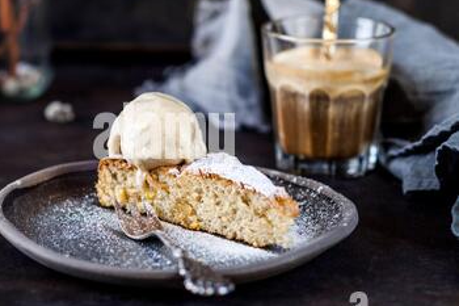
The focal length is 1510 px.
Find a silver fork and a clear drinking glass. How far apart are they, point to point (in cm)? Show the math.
Silver fork: at (186, 264), depth ≈ 79.4 cm
Clear drinking glass: at (327, 92), depth ≈ 100.8 cm
Offset across the image ≈ 13.9 cm
Depth offset = 100.8 − 79.4 = 21.4 cm
Straight-line distance = √(offset across the image² + depth offset²) = √(13.9² + 21.4²) = 25.5 cm
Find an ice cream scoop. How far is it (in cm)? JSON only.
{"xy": [156, 133], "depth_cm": 89.7}
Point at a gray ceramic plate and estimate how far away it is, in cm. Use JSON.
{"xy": [113, 256], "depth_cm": 83.8}
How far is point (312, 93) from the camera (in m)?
1.012
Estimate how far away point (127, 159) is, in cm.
91.2
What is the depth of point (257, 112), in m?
1.138
